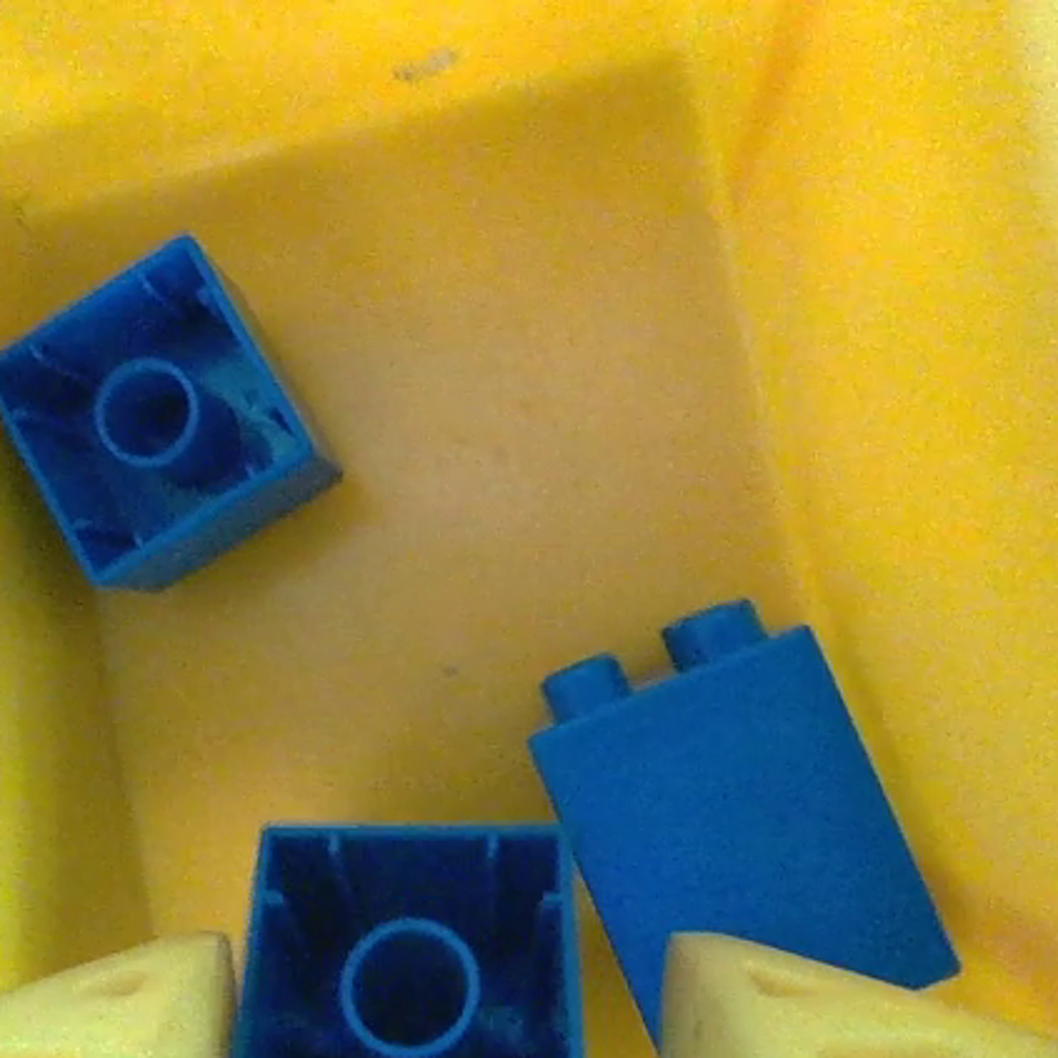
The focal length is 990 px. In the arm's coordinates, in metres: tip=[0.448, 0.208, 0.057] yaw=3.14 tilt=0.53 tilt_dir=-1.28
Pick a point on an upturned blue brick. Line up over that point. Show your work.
Upturned blue brick: at (406, 1001)
Going straight down, the gripper lands at: (449, 982)
Offset right in the picture ≈ -0.005 m
Offset up in the picture ≈ -0.003 m
Picture right, in the arm's axes = (cos(yaw), sin(yaw)) = (cos(3.14), sin(3.14)) = (-1.000, 0.002)
Picture up, in the arm's axes = (-sin(yaw), cos(yaw)) = (-0.002, -1.000)
Move = offset right × picture right + offset up × picture up = -0.005 × (-1.000, 0.002) + (-0.003) × (-0.002, -1.000) = (0.005, 0.003) m
New position = tip + move = (0.448, 0.208) + (0.005, 0.003) = (0.453, 0.211) m
Length of the move = √(0.005² + 0.003²) = 0.006 m
Lined up before moving (within 0.02 m)? 0.006 < 0.02, so yes
